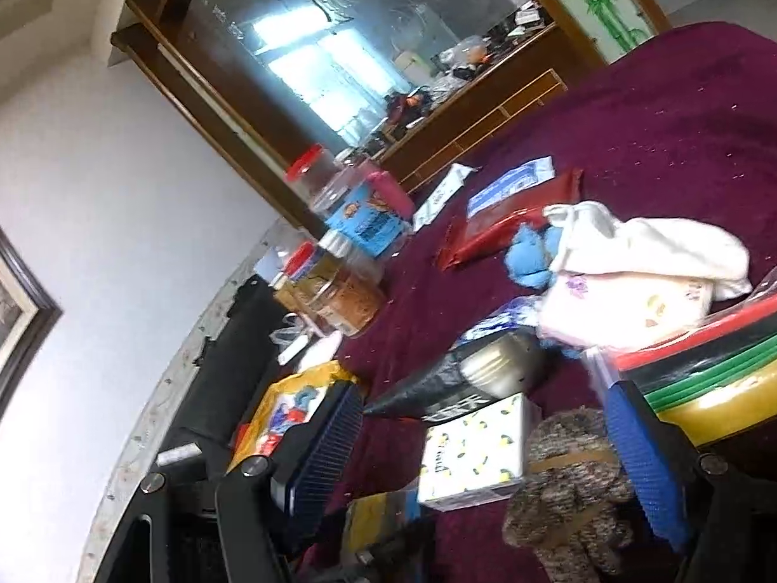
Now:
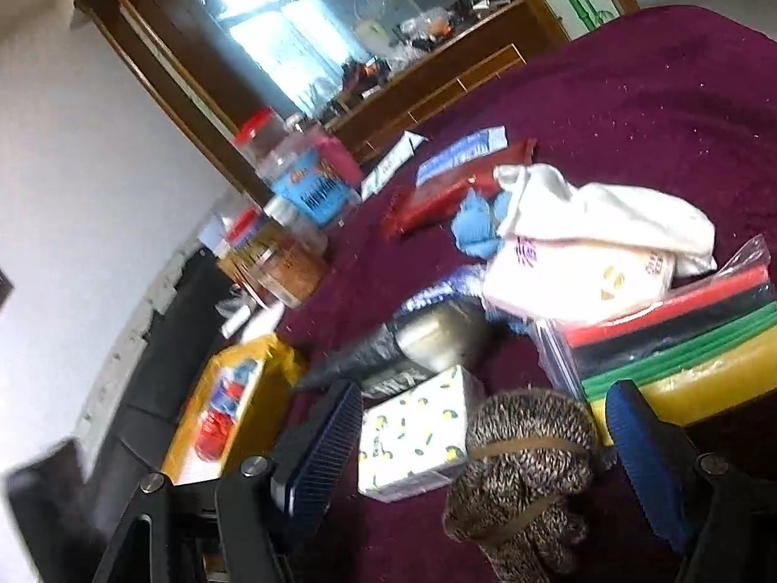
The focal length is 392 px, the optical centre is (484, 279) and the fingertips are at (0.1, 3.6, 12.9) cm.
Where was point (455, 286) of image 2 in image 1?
[513, 316]
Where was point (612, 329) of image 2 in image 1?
[655, 354]
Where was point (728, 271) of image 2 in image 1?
[758, 295]
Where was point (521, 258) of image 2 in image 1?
[573, 291]
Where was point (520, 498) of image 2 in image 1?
[574, 506]
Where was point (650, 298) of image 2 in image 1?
[690, 323]
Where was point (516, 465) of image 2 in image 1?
[571, 476]
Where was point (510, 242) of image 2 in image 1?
[562, 278]
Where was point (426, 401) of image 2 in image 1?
[486, 424]
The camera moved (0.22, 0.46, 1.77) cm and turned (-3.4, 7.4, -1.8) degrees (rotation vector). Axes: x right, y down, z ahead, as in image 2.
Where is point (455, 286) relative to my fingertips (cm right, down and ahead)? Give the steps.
Same point in image 1: (513, 316)
Lens distortion: small
Corrected for the turn = (513, 316) rotated by (3.4, -7.4, 1.8) degrees = (461, 293)
Parallax in y = 293 − 286 = 7 px, too small to triangulate
Estimated depth ≈ 24.2 cm
Right of the camera = (x − centre x) × depth ÷ focal length = (455 − 484) × 24.2 ÷ 392 = -1.8 cm
Down from the camera = (y − centre y) × depth ÷ focal length = (286 − 279) × 24.2 ÷ 392 = 0.4 cm
Offset = (right, down, depth) − fingertips = (-1.8, 0.4, 24.2) − (0.1, 3.6, 12.9) = (-1.9, -3.2, 11.3) cm
Between the fingers? no
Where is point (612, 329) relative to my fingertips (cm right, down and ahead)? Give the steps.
Same point in image 1: (655, 354)
Lens distortion: too large to triangulate
Estimated depth ≈ 13.4 cm
Right of the camera ≈ 4.6 cm
Down from the camera ≈ 1.8 cm
Offset = (right, down, depth) − fingertips = (4.6, 1.8, 13.4) − (0.1, 3.6, 12.9) = (4.5, -1.8, 0.5) cm
Between the fingers? maybe
